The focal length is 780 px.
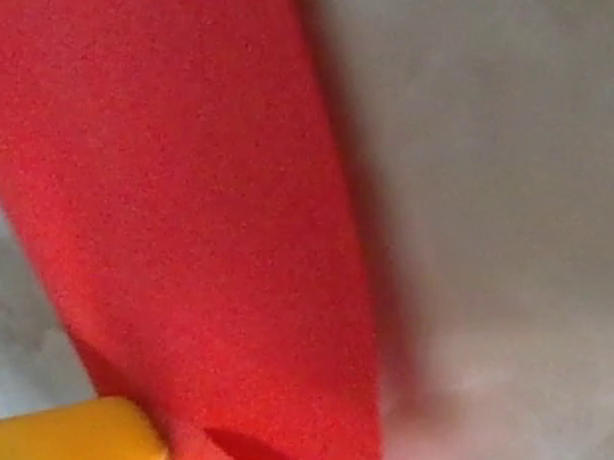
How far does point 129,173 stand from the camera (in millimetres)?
121

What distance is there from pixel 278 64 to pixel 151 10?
0.02m

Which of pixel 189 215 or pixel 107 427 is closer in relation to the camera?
pixel 189 215

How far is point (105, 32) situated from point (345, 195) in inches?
1.71

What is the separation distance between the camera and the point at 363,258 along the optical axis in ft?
0.31

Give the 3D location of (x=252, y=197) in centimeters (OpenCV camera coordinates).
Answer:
(-0.7, -0.4, 10.3)

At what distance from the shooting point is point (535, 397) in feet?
0.28

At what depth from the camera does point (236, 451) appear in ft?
0.44

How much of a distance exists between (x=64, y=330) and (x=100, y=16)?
0.274 ft

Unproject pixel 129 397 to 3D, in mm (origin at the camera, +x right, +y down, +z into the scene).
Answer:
(-35, 34, 158)

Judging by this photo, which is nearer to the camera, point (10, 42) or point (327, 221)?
point (327, 221)

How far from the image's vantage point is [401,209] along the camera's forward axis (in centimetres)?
8.7

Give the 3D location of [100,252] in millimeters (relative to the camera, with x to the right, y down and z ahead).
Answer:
(-36, 4, 140)

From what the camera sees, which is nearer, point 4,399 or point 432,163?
point 432,163

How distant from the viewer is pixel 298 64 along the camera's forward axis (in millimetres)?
87

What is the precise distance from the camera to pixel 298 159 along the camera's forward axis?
0.09m

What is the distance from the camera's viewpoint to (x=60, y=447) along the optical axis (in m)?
0.14

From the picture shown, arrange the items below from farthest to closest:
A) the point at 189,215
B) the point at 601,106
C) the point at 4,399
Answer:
the point at 4,399 > the point at 189,215 > the point at 601,106

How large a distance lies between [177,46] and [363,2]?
3.1 centimetres

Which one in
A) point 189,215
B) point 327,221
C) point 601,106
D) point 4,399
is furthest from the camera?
point 4,399

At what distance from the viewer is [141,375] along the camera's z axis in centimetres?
14.9

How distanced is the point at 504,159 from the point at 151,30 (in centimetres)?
5.2

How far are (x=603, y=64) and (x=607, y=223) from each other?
0.048ft
